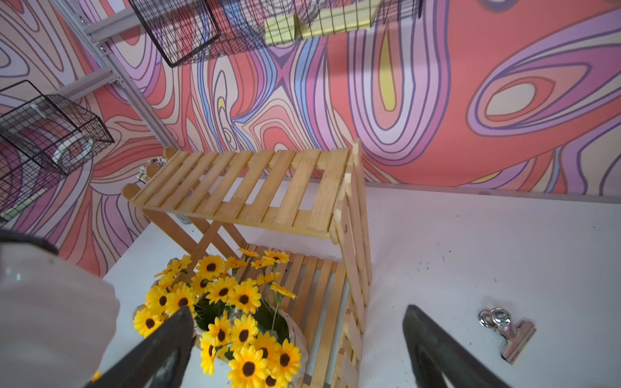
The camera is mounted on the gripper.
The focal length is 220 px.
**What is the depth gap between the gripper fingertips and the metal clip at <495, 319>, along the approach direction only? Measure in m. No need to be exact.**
That'd be 0.15 m.

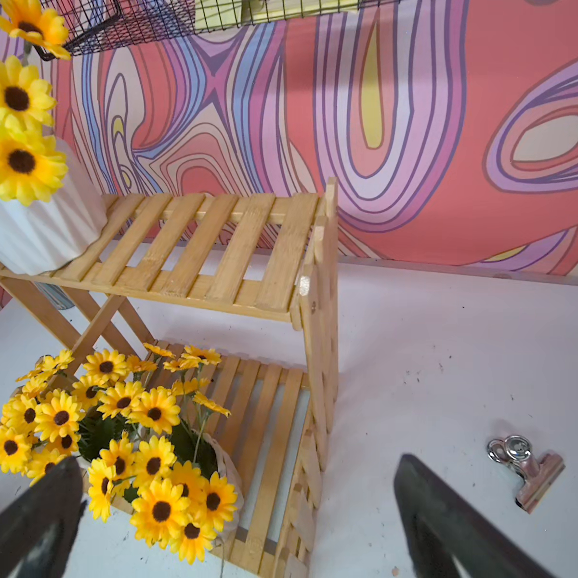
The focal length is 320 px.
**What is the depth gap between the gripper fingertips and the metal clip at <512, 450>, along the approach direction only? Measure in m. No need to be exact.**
That'd be 0.17 m.

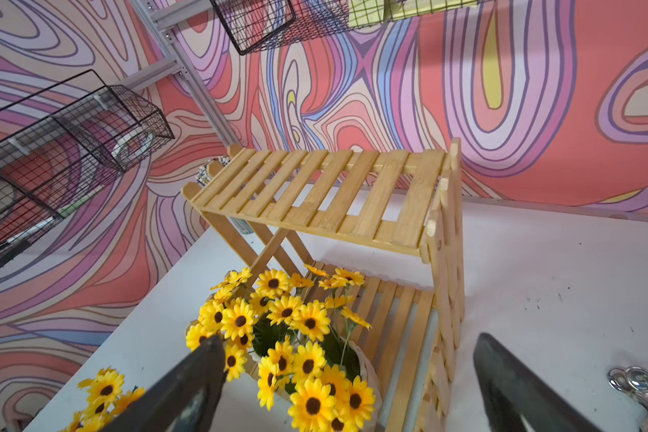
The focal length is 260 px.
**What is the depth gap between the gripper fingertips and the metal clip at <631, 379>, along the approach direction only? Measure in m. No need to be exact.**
That'd be 0.12 m.

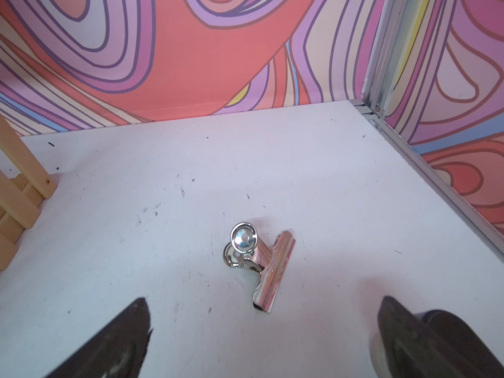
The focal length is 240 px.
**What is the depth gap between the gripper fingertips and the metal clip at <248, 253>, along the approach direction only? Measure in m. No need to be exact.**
That'd be 0.08 m.

